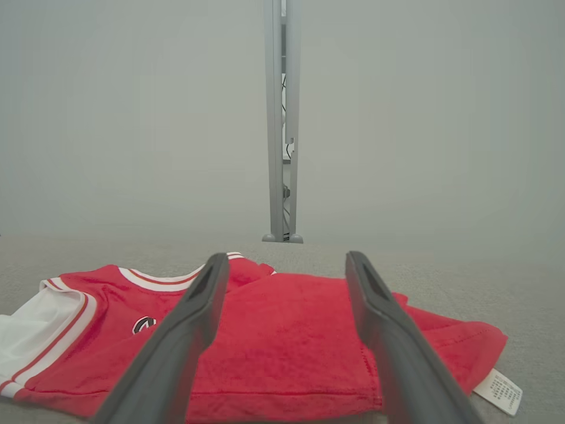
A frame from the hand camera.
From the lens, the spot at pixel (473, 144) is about 65.0cm away.
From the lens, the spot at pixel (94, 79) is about 73.3cm away.
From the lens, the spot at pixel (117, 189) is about 82.7cm away.
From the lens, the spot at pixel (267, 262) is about 40.4cm away.
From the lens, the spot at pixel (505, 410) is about 19.7cm away.
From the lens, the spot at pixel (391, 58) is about 62.6cm away.
